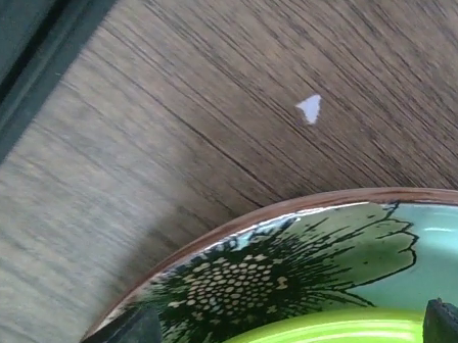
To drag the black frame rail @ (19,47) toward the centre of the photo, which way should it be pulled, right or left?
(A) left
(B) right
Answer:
(B)
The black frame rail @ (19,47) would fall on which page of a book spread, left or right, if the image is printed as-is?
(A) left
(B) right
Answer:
(A)
